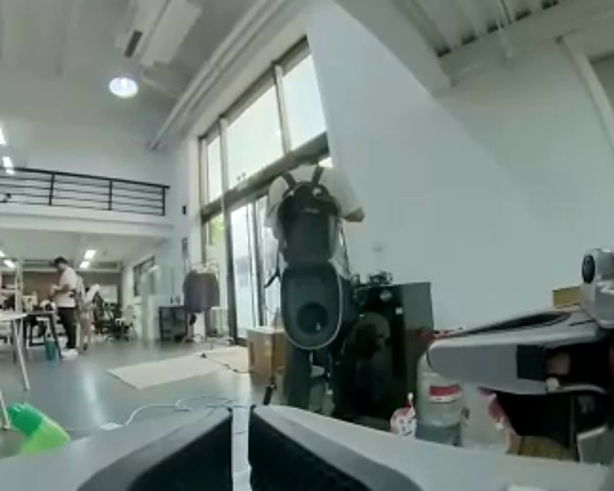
**Question:** Estimate the distance from the camera to pixel (x=298, y=105). (in meters)
**Answer:** Approximately 3.88 metres

**Question:** pixel (x=334, y=40) or the green bottle near (x=36, y=429) nearer to camera
**Answer:** The green bottle near (x=36, y=429)

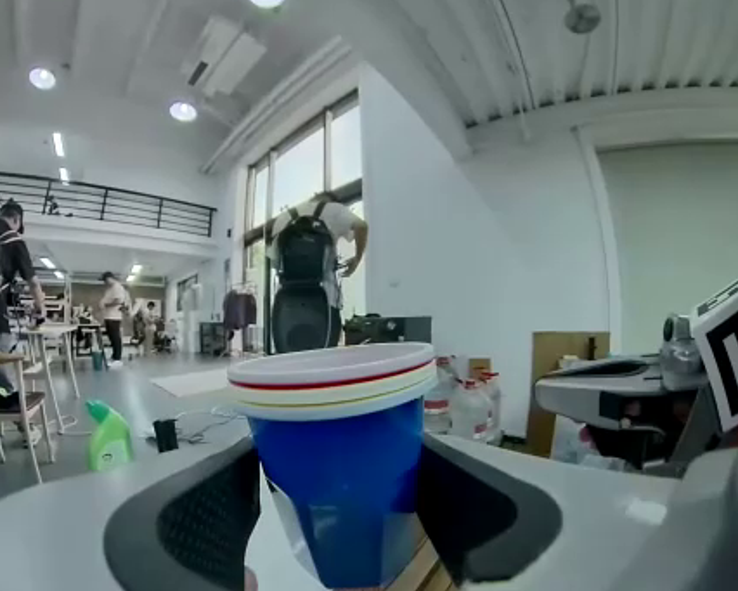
**Question:** Estimate the distance from the camera to pixel (x=144, y=255). (in meters)
**Answer:** Approximately 4.71 metres

**Question:** pixel (x=388, y=123) or pixel (x=544, y=444) nearer to camera
**Answer:** Pixel (x=544, y=444)

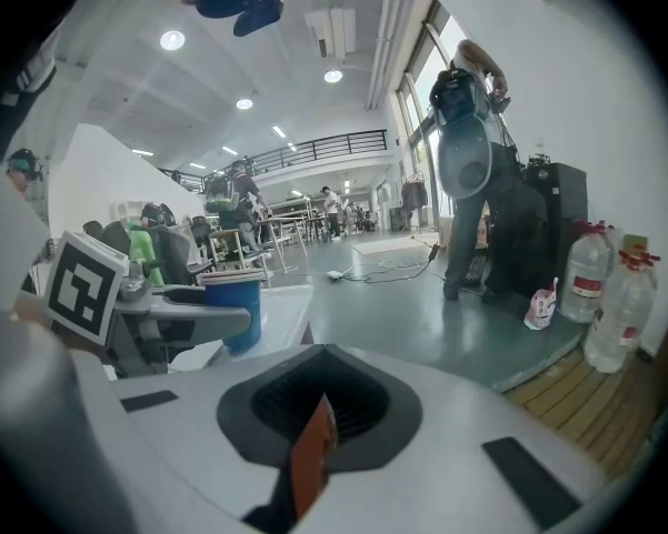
**Question:** Estimate the distance from the camera to pixel (x=399, y=271). (in meters)
**Answer:** Approximately 1.72 metres

**Question:** the cup near (x=233, y=294) or pixel (x=345, y=112) nearer to camera
**Answer:** The cup near (x=233, y=294)

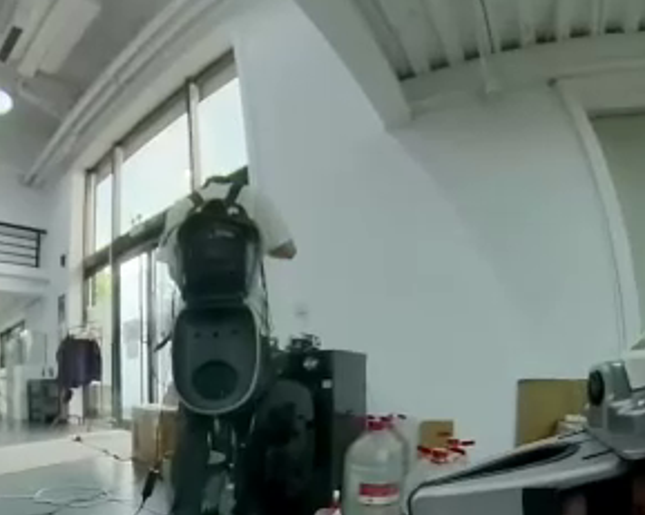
**Question:** Estimate the distance from the camera to pixel (x=112, y=493). (in meters)
**Answer:** Approximately 1.36 metres

**Question:** pixel (x=148, y=306) or pixel (x=306, y=270) nearer to camera
**Answer:** Pixel (x=306, y=270)

